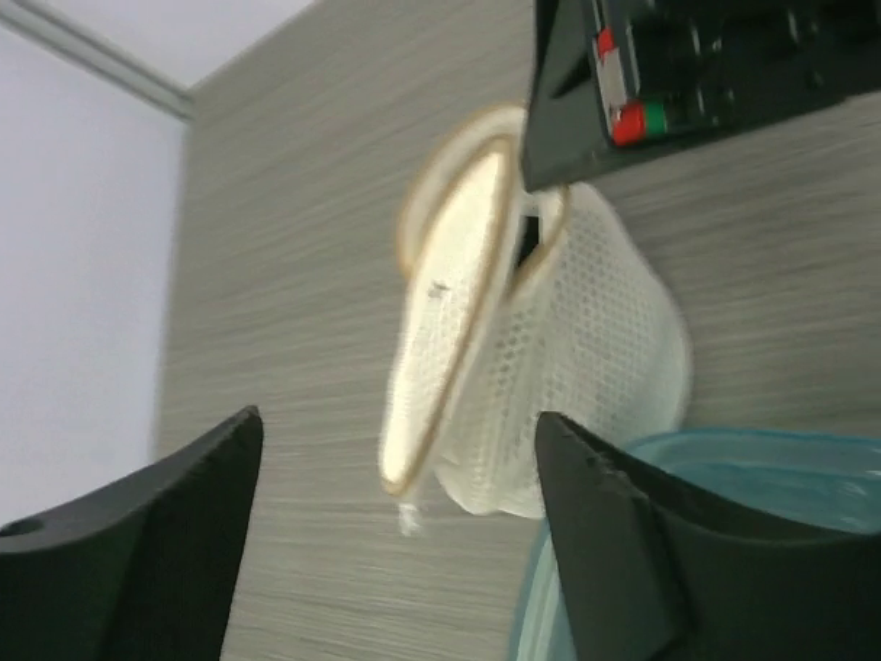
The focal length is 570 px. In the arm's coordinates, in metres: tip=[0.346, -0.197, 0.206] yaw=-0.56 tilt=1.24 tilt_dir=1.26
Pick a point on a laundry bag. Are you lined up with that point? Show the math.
Laundry bag: pixel (537, 311)
Going straight down, the gripper lands at: (518, 445)
Error right in the image: about 0.016 m
Error up in the image: about 0.043 m
Image right, in the arm's axes = (cos(yaw), sin(yaw)) = (cos(-0.56), sin(-0.56)) = (0.847, -0.531)
Image up, in the arm's axes = (-sin(yaw), cos(yaw)) = (0.531, 0.847)
Move = error right * image right + error up * image up = 0.016 * (0.847, -0.531) + 0.043 * (0.531, 0.847) = (0.036, 0.028) m
Goal = tip + move = (0.346, -0.197) + (0.036, 0.028) = (0.382, -0.169) m
Distance to move = sqrt(0.036^2 + 0.028^2) = 0.046 m
Lined up (within 0.02 m)? 0.046 >= 0.02, so no
